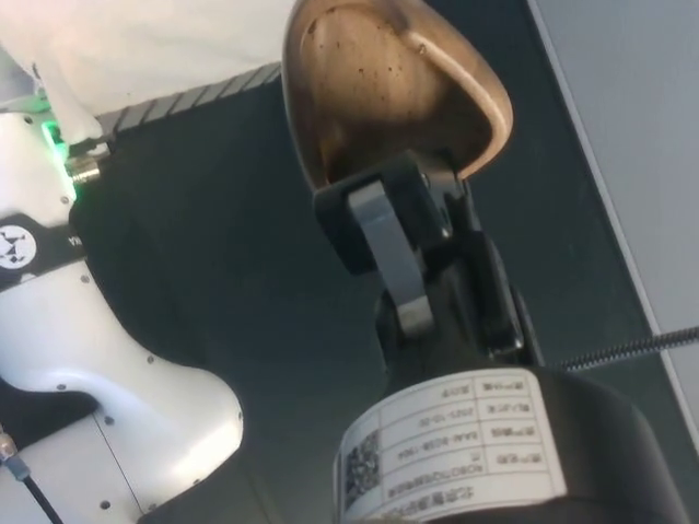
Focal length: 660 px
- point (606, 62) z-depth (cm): 126.1
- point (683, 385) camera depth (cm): 145.1
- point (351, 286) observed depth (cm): 109.6
